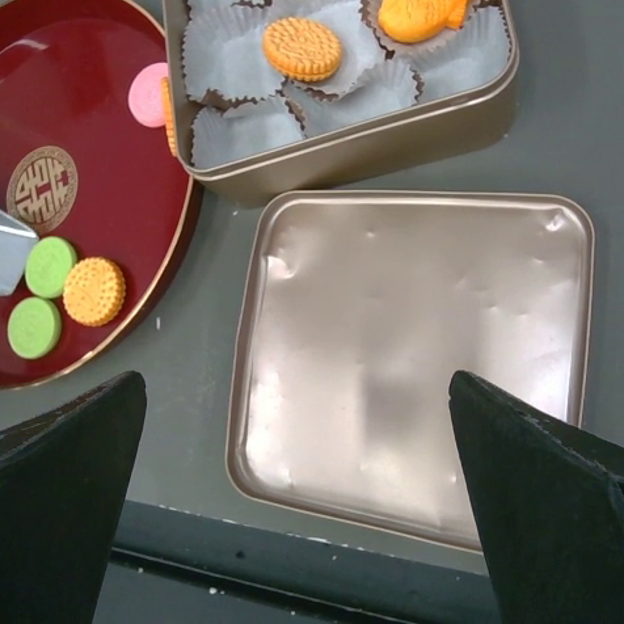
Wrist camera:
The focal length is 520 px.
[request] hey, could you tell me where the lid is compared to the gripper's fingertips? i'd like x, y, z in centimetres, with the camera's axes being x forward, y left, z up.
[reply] (14.0, -6.3, 0.8)
